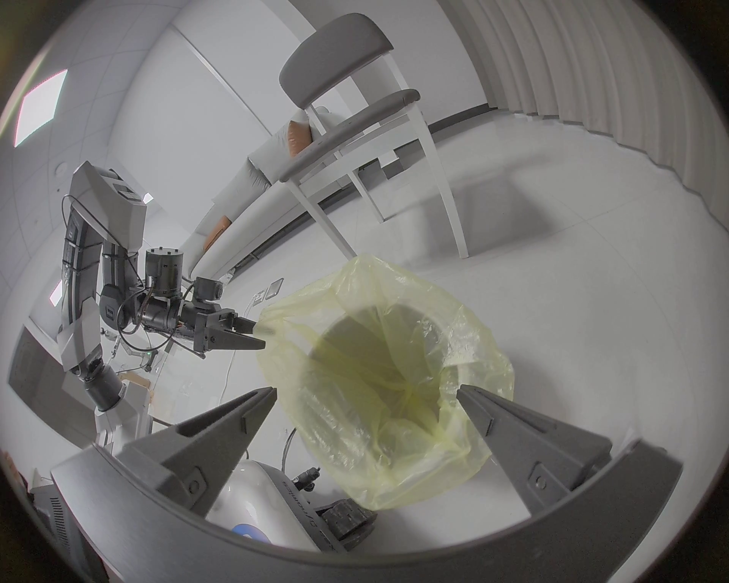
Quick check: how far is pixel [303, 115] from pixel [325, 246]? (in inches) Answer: Close to 48.2 inches.
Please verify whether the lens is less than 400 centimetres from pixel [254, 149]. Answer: yes
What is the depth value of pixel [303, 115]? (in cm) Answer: It's 123.8 centimetres away.
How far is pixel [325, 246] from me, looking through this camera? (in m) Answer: The camera is 1.098 metres from pixel [325, 246].
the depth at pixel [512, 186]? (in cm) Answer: Depth: 58.3 centimetres.
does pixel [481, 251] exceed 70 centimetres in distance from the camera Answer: no
